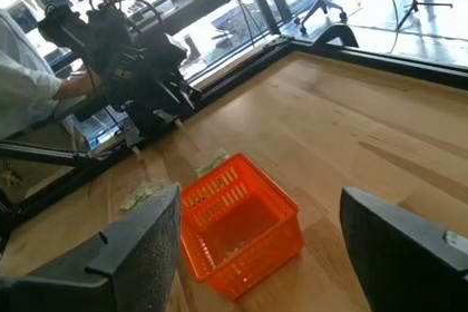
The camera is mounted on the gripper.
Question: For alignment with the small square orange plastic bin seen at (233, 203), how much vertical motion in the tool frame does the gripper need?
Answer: 7.2 inches down in the wrist view.

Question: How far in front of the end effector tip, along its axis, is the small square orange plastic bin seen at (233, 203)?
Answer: 12.2 inches or so.

